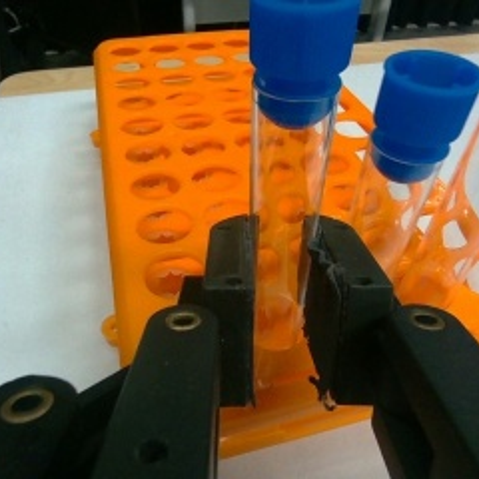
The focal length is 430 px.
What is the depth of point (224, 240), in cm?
8.9
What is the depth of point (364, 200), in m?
0.08
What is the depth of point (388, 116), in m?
0.08
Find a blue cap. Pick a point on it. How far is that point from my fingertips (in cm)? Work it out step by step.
Where the fingertips would meet: at (277, 265), depth ≈ 11.2 cm
Blue cap: at (432, 82), depth ≈ 7.4 cm
Forward = object depth - fingertip depth = 7.4 - 11.2 = -3.8 cm
Right of the fingertips ≈ 2.3 cm
Down from the fingertips ≈ -3.4 cm
Straight-line distance = sqrt(forward^2 + right^2 + down^2) = sqrt((-3.8)^2 + 2.3^2 + (-3.4)^2) = 5.6 cm
